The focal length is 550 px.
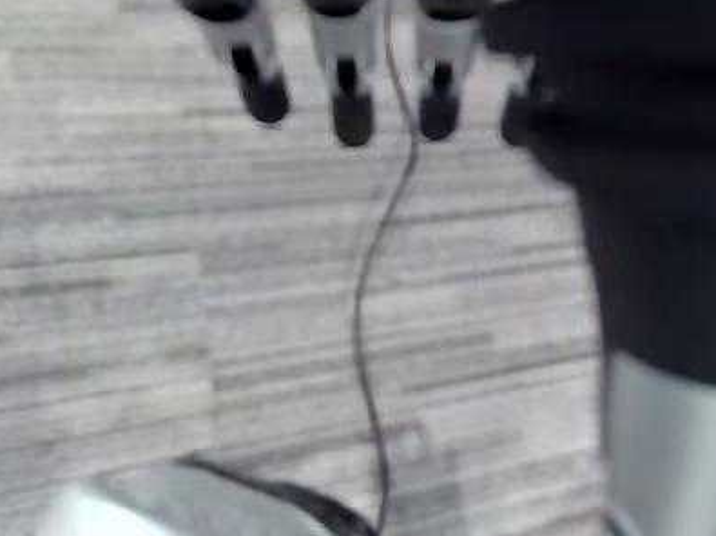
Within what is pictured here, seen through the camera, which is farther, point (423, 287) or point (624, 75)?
point (423, 287)

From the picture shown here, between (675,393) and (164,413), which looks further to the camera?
(164,413)

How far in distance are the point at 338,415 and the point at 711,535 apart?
441mm

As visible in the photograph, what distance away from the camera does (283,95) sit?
0.486 ft

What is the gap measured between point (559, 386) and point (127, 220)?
45.3cm

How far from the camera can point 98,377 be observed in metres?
0.472

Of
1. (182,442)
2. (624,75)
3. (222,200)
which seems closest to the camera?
(624,75)

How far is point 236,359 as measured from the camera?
499 millimetres

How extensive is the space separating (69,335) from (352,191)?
0.292 metres

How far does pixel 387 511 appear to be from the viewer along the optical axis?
485 millimetres

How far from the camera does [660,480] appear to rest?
0.076 m

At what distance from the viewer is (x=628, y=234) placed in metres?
0.063

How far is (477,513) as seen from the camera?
50.0 cm

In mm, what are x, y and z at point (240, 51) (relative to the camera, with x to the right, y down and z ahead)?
(-26, -49, 123)

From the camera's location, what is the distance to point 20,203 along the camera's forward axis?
1.643ft

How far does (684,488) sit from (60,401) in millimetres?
489

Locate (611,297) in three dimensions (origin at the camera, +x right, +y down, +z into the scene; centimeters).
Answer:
(3.4, 0.4, 7.1)

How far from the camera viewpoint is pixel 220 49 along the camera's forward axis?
12.3 centimetres

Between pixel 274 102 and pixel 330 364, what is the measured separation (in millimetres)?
392

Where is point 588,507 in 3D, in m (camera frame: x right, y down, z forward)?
(0.223, 0.231, 0.521)

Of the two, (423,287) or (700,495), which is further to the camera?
(423,287)

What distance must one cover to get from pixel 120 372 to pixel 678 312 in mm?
484

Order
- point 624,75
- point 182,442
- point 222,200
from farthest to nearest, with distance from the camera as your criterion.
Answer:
1. point 222,200
2. point 182,442
3. point 624,75
